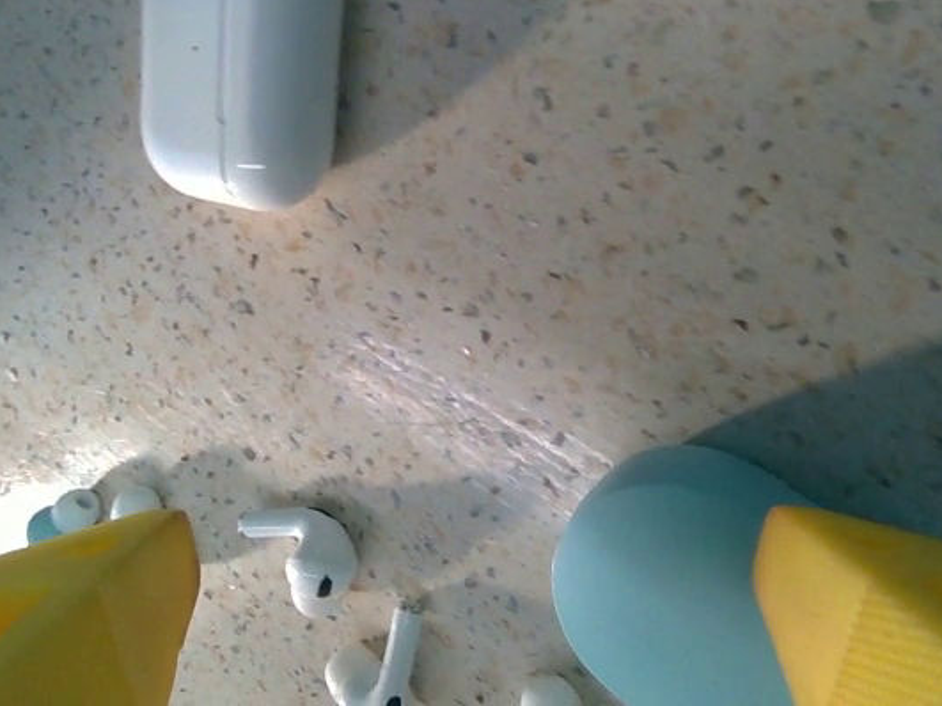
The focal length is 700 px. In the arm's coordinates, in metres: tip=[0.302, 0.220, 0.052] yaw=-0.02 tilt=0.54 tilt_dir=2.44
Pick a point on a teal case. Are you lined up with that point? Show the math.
Teal case: at (678, 573)
Going straight down, the gripper lands at: (573, 443)
Error right in the image: about 0.023 m
Error up in the image: about -0.009 m
Image right, in the arm's axes = (cos(yaw), sin(yaw)) = (cos(-0.02), sin(-0.02)) = (1.000, -0.020)
Image up, in the arm's axes = (-sin(yaw), cos(yaw)) = (0.020, 1.000)
Move = error right * image right + error up * image up = 0.023 * (1.000, -0.020) + (-0.009) * (0.020, 1.000) = (0.023, -0.009) m
Goal = tip + move = (0.302, 0.220) + (0.023, -0.009) = (0.325, 0.211) m
Distance to move = sqrt(0.023^2 + (-0.009)^2) = 0.025 m
Lined up (within 0.02 m)? 0.025 >= 0.02, so no
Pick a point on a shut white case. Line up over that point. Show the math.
Shut white case: at (240, 47)
Going straight down, the gripper lands at: (573, 443)
Error right in the image: about -0.056 m
Error up in the image: about 0.074 m
Image right, in the arm's axes = (cos(yaw), sin(yaw)) = (cos(-0.02), sin(-0.02)) = (1.000, -0.020)
Image up, in the arm's axes = (-sin(yaw), cos(yaw)) = (0.020, 1.000)
Move = error right * image right + error up * image up = -0.056 * (1.000, -0.020) + 0.074 * (0.020, 1.000) = (-0.055, 0.075) m
Goal = tip + move = (0.302, 0.220) + (-0.055, 0.075) = (0.247, 0.295) m
Distance to move = sqrt((-0.055)^2 + 0.075^2) = 0.093 m
Lined up already (within 0.02 m)? 0.093 >= 0.02, so no
